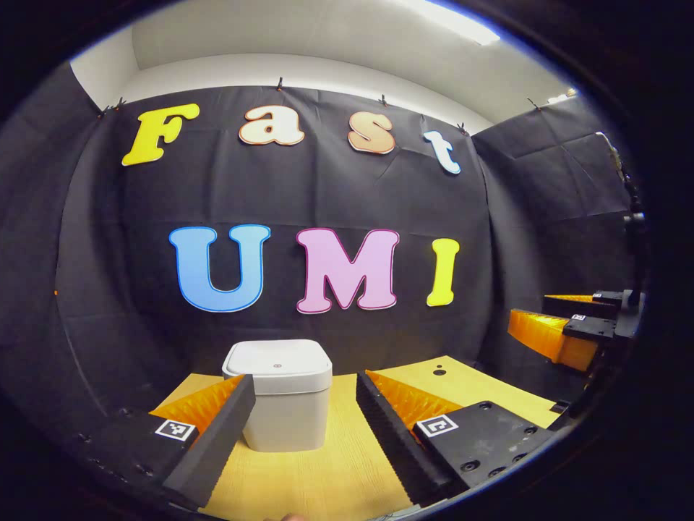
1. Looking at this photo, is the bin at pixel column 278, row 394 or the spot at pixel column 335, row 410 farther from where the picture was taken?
The spot at pixel column 335, row 410
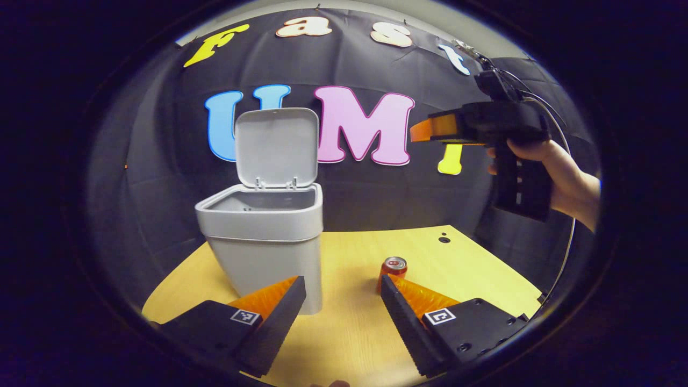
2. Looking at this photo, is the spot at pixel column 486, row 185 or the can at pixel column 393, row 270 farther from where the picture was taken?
The spot at pixel column 486, row 185
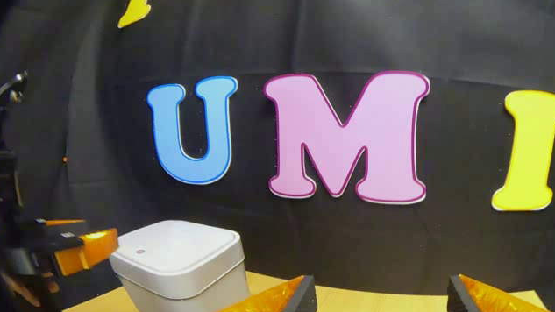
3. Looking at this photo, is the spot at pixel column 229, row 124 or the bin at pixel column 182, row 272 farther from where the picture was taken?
The spot at pixel column 229, row 124
